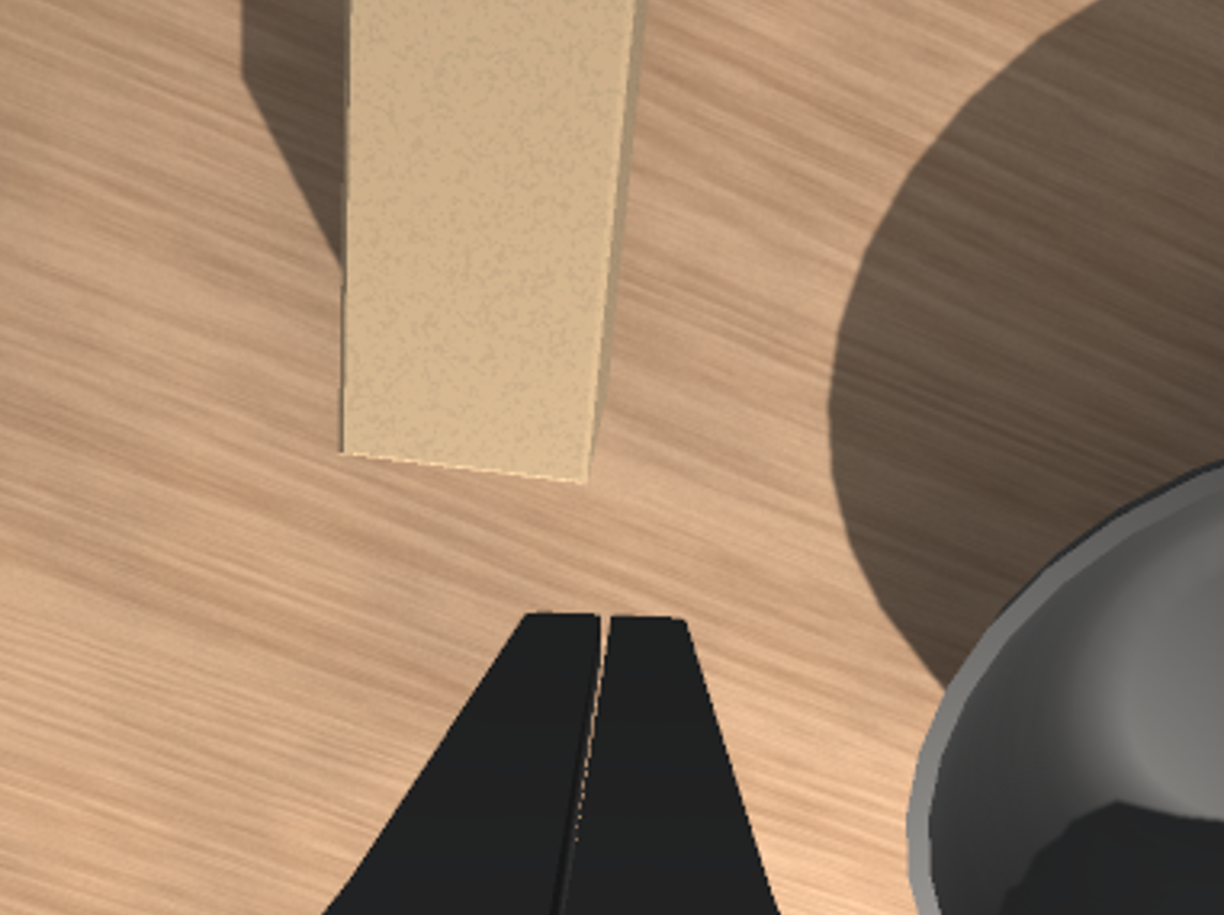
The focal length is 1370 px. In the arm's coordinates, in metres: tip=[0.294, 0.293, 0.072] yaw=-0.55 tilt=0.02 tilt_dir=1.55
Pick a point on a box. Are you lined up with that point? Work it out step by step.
Box: at (486, 178)
Going straight down, the gripper lands at: (657, 332)
Gap right in the picture ≈ -0.019 m
Gap up in the picture ≈ 0.031 m
Picture right, in the arm's axes = (cos(yaw), sin(yaw)) = (cos(-0.55), sin(-0.55)) = (0.853, -0.523)
Picture up, in the arm's axes = (-sin(yaw), cos(yaw)) = (0.523, 0.853)
Move = gap right × picture right + gap up × picture up = -0.019 × (0.853, -0.523) + 0.031 × (0.523, 0.853) = (0.000, 0.036) m
New position = tip + move = (0.294, 0.293) + (0.000, 0.036) = (0.294, 0.329) m
Distance to move = √(0.000² + 0.036²) = 0.036 m
Lined up (within 0.02 m)? 0.036 ≥ 0.02, so no
